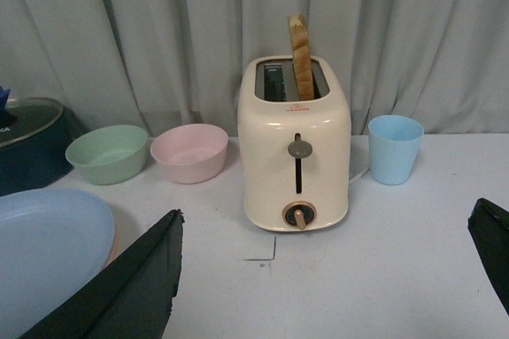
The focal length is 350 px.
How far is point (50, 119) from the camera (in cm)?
52.7
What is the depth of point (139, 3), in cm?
50.2
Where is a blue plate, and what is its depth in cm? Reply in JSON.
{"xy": [56, 230], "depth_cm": 43.8}
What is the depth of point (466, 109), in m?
0.59
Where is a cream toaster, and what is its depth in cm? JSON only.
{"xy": [294, 141], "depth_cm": 35.2}
